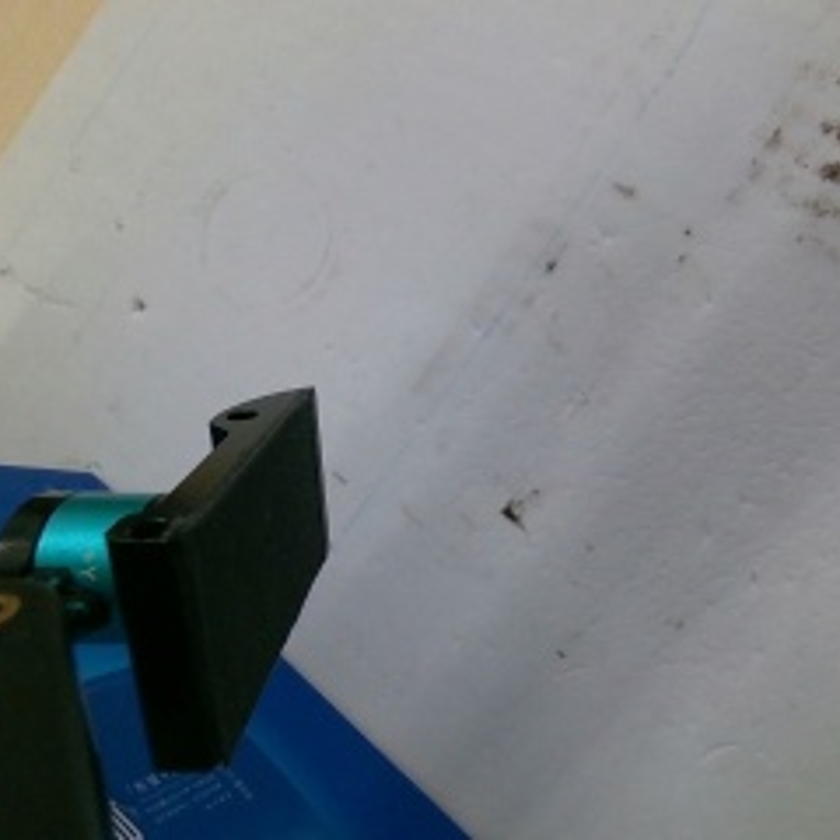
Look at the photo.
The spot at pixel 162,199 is 0.0 in above the table.
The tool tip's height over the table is 4.3 in.
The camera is 8.7 in above the table.
